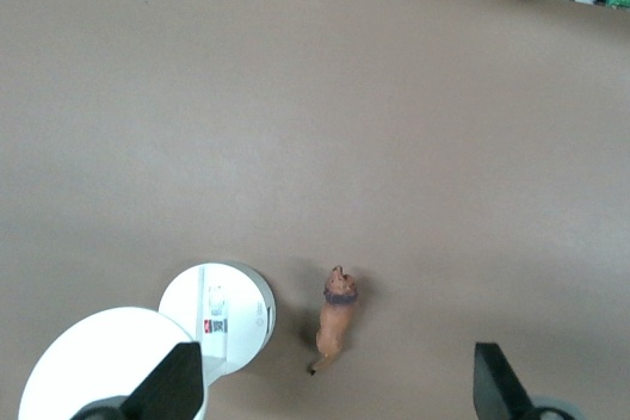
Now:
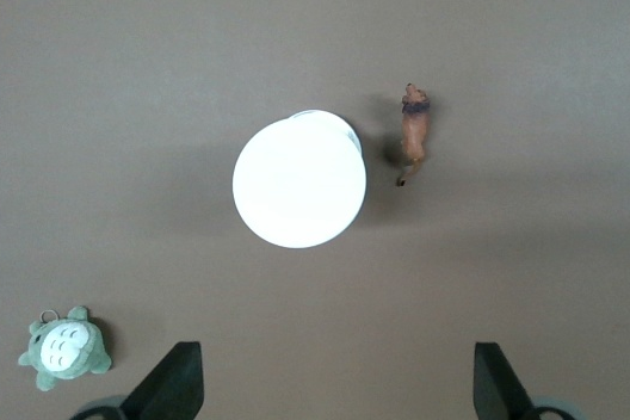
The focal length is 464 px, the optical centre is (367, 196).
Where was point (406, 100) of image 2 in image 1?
[327, 287]
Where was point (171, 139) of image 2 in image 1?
[64, 251]
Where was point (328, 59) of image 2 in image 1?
[264, 206]
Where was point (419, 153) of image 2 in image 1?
[332, 348]
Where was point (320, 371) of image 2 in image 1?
out of view
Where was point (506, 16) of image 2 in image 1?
[476, 207]
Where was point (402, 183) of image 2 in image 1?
[313, 372]
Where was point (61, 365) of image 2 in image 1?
out of view
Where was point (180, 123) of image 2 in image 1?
[80, 236]
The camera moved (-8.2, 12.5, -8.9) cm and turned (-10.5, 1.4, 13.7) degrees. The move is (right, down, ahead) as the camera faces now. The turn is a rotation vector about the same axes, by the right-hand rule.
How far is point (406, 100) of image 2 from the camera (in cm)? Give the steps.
Same point in image 1: (327, 287)
Lens distortion: small
With the camera's turn undone = (327, 287) rotated by (10.5, -1.4, -13.7) degrees = (329, 210)
Disparity in y = 210 − 100 = 110 px
Pixels from centre = 210 − 196 = 14 px
Depth = (focal length × move down − pixels from centre × move ahead) ÷ disparity = (464 × 12.5 − 14 × (-8.9)) ÷ 110 = (5800 − (-124.6)) ÷ 110 = 5924.6 ÷ 110 = 53.9 cm
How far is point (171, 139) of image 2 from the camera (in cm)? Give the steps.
Same point in image 1: (64, 251)
Lens distortion: small
With the camera's turn undone = (64, 251) rotated by (10.5, -1.4, -13.7) degrees = (65, 238)
Disparity in x = 65 − 171 = -106 px
Pixels from centre = 65 − 367 = -302 px
Depth = (focal length × move right − pixels from centre × move ahead) ÷ disparity = (464 × (-8.2) − (-302) × (-8.9)) ÷ (-106) = (-3804.8 − 2687.8) ÷ (-106) = -6492.6 ÷ (-106) = 61.3 cm
